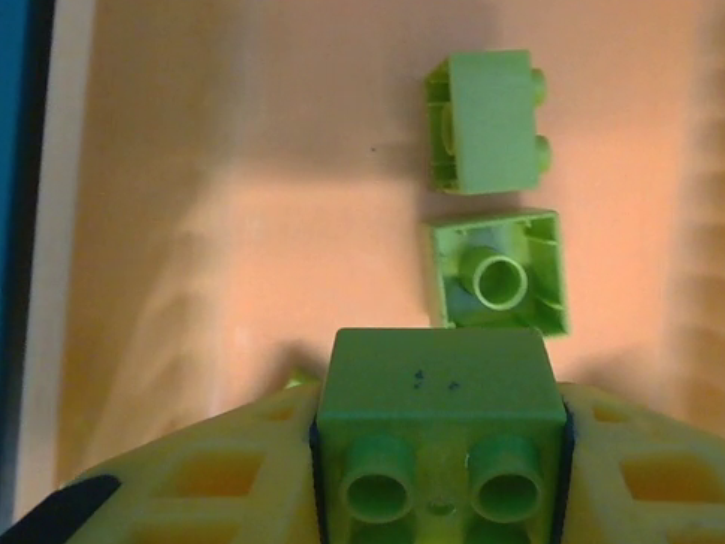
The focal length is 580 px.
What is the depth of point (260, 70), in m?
0.151
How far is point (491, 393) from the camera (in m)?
0.076
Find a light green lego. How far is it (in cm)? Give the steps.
Location: (485, 96)
Endpoints: (483, 52), (492, 191)
Size in pixels = √((492 − 483)² + (191 − 52)²) = 139 px
Actual size ≈ 3.1 cm
Distance from the camera = focal length × actual size / size in pixels = 580 × 3.1 / 139 = 12.9 cm
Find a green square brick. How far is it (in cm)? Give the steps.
Location: (495, 268)
Endpoints: (430, 282), (561, 271)
Size in pixels = √((561 − 430)² + (282 − 271)²) = 131 px
Actual size ≈ 3.2 cm
Distance from the camera = focal length × actual size / size in pixels = 580 × 3.2 / 131 = 14.2 cm
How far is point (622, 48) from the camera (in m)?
0.170
